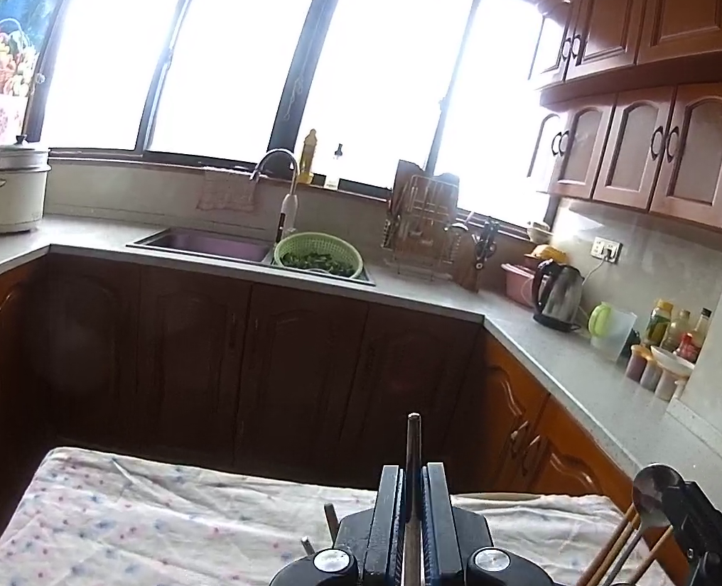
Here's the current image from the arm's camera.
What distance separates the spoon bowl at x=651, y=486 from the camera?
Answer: 7.2 in
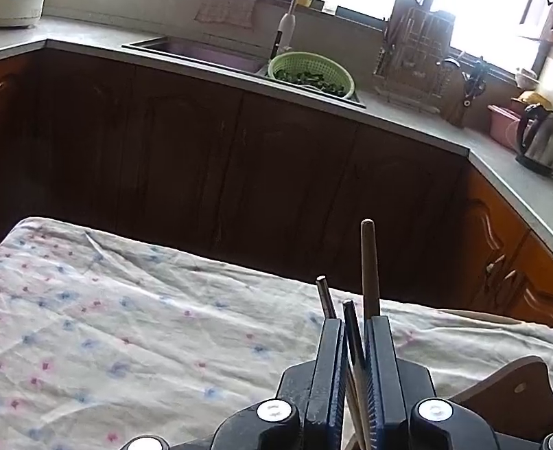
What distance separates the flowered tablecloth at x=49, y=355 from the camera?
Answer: 12.0 in
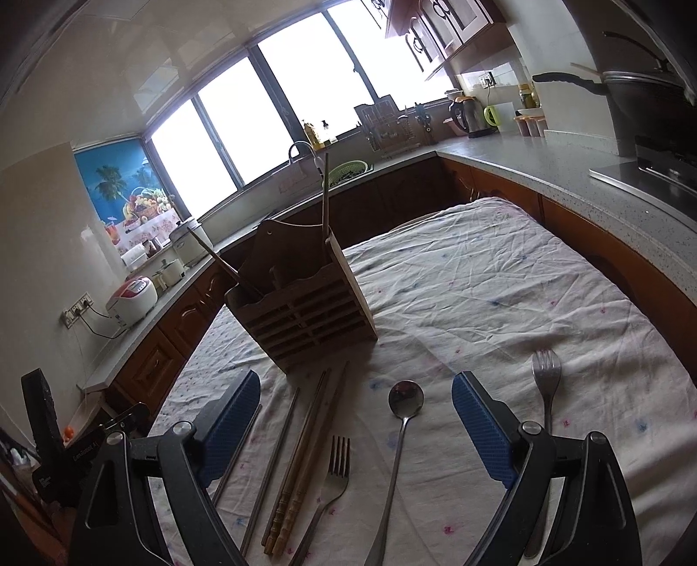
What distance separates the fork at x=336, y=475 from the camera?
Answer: 8.0 in
